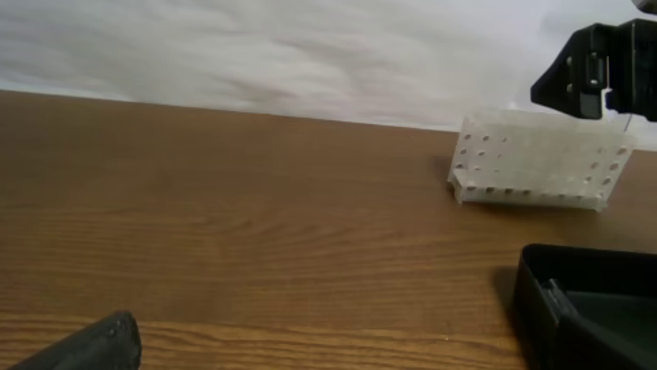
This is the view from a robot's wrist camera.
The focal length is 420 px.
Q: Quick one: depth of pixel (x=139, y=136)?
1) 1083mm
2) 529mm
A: 2)
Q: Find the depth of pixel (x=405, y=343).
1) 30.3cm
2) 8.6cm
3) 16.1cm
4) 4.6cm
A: 1)
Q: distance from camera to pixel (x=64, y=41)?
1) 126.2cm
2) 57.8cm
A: 2)
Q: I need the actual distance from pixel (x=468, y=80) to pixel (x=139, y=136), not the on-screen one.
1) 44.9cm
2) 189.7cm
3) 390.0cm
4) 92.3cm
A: 1)
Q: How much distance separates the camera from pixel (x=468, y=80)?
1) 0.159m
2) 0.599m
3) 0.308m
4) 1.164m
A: 2)
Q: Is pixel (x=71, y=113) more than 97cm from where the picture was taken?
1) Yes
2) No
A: 2)
